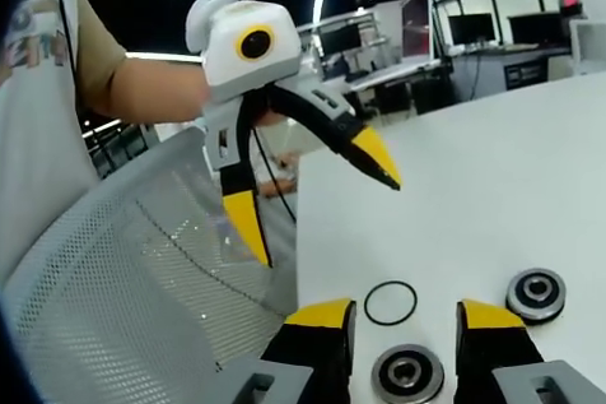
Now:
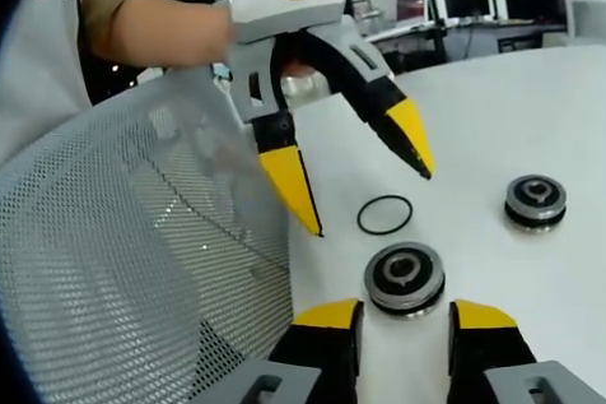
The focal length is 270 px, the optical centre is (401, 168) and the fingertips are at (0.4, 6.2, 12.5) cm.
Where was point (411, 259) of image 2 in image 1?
[413, 364]
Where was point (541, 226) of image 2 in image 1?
[539, 323]
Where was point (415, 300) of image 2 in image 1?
[418, 398]
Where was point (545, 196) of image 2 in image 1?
[545, 296]
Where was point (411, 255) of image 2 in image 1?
[413, 360]
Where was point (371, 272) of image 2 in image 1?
[377, 372]
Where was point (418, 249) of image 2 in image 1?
[419, 352]
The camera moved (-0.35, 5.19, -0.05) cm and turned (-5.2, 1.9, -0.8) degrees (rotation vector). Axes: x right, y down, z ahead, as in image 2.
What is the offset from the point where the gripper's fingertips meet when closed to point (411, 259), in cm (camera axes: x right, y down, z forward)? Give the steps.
Match in image 1: (413, 364)
Lens distortion: too large to triangulate
Depth by eye ≈ 13.3 cm
Right of the camera ≈ 0.5 cm
Down from the camera ≈ 4.7 cm
From the fingertips = (right, down, depth) - fingertips = (0.5, 4.7, 13.3) - (0.4, 6.2, 12.5) = (0.1, -1.5, 0.8) cm
Between the fingers? maybe
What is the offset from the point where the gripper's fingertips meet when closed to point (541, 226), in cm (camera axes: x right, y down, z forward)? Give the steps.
Match in image 1: (539, 323)
Lens distortion: too large to triangulate
Depth by eye ≈ 14.7 cm
Right of the camera ≈ 8.6 cm
Down from the camera ≈ 3.6 cm
From the fingertips = (right, down, depth) - fingertips = (8.6, 3.6, 14.7) - (0.4, 6.2, 12.5) = (8.2, -2.6, 2.2) cm
Between the fingers? no
